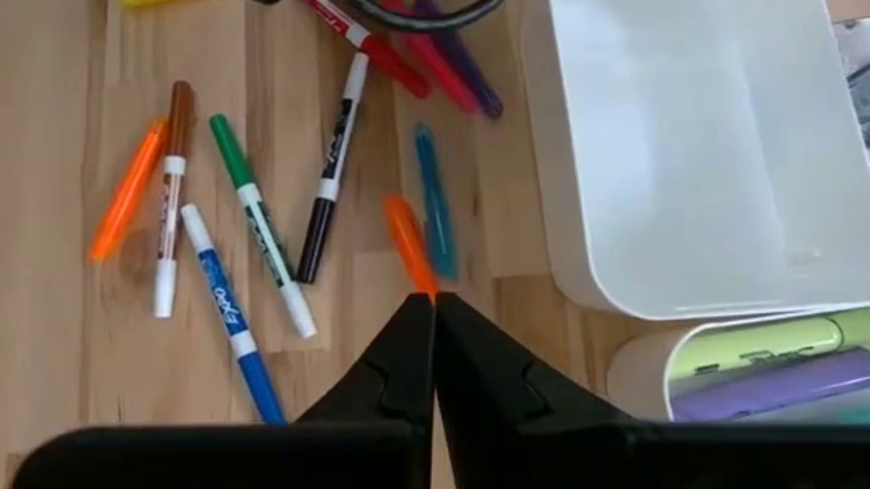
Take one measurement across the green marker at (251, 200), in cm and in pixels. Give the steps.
Physical size ≈ 13.5 cm
Edge pixels: (216, 116), (308, 335)
Size in pixels = √((308 - 216)² + (335 - 116)²) = 238 px
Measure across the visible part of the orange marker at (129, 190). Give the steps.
Physical size ≈ 8.9 cm
Edge pixels: (97, 261), (163, 119)
Size in pixels = √((163 - 97)² + (261 - 119)²) = 157 px
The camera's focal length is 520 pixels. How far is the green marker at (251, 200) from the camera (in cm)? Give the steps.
Depth = focal length × physical size / size in pixels = 520 × 13.5 / 238 = 29.5 cm
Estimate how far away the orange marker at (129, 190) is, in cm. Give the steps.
Depth = focal length × physical size / size in pixels = 520 × 8.9 / 157 = 29.5 cm
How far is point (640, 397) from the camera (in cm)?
21.5
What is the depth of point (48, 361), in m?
0.281
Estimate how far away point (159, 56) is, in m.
0.315
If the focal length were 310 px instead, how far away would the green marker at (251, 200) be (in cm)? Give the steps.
Depth = focal length × physical size / size in pixels = 310 × 13.5 / 238 = 17.6 cm
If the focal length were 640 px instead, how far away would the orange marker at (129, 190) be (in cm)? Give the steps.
Depth = focal length × physical size / size in pixels = 640 × 8.9 / 157 = 36.3 cm
